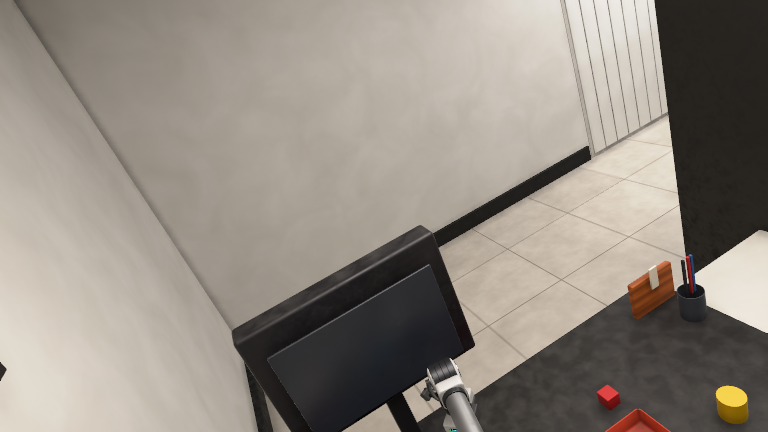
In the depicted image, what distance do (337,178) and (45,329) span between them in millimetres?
2296

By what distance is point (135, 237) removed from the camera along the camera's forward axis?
2.308m

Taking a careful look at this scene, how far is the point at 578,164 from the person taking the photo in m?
4.082

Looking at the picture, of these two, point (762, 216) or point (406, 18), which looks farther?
point (406, 18)

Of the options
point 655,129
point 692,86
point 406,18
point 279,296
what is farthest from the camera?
point 655,129

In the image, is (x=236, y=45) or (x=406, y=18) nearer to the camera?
(x=236, y=45)

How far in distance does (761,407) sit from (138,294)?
2036mm

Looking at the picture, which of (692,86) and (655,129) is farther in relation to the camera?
(655,129)

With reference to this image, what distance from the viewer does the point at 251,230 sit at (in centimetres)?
321.8

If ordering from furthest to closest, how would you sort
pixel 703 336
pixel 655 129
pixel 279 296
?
1. pixel 655 129
2. pixel 279 296
3. pixel 703 336

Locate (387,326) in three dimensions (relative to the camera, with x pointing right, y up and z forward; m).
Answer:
(0.008, -0.259, 1.131)

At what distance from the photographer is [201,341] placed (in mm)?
2469

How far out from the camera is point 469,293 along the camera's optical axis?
10.363ft

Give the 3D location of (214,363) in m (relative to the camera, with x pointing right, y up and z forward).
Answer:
(-0.874, -0.761, 2.487)

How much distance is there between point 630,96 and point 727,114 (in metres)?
2.758

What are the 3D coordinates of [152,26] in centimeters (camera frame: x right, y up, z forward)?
(-129.0, 105.6, 268.7)

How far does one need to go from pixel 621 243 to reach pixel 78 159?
3001 mm

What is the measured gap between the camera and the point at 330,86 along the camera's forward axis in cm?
314.5

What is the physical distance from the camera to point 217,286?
3.239 metres

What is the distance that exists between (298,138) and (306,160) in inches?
6.15

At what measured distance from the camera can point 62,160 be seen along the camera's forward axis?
189.5 cm

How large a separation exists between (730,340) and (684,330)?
0.111 metres

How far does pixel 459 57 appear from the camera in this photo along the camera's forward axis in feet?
11.238
